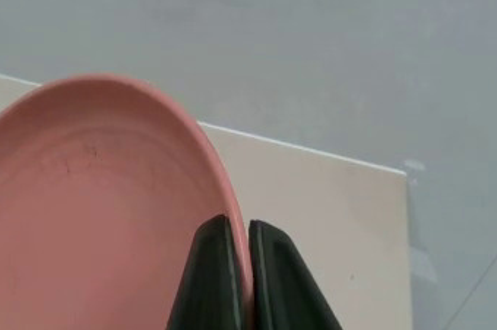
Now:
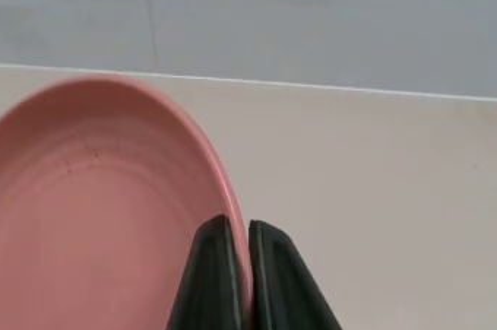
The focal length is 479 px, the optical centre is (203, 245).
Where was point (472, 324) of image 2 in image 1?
out of view
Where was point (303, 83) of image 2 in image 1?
hidden
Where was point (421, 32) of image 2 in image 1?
[309, 68]
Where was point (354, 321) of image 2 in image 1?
out of view
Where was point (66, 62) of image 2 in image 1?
out of view
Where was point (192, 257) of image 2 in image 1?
on the gripper
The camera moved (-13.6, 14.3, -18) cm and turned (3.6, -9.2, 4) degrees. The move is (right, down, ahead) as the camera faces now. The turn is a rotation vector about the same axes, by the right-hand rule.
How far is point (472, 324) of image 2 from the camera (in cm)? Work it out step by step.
Same point in image 1: out of view, so can't triangulate
Estimated depth: about 43.0 cm
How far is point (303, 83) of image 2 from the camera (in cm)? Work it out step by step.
Same point in image 1: hidden, so can't triangulate
Estimated depth: about 85.9 cm
